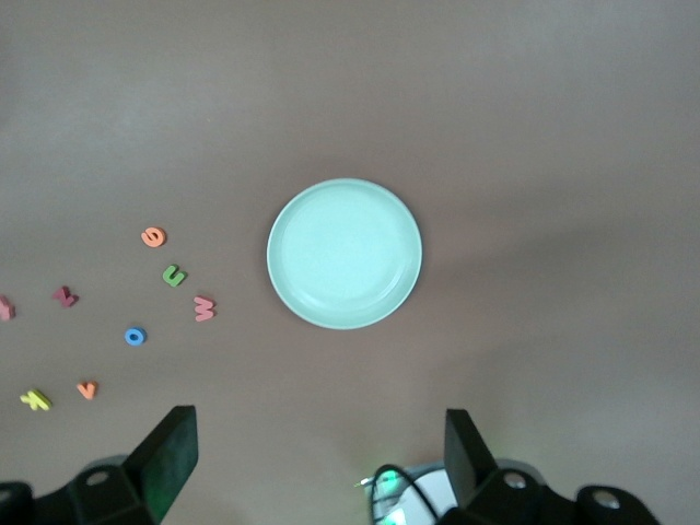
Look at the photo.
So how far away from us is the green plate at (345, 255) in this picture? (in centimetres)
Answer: 56.3 centimetres
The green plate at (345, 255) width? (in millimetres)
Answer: 199 millimetres
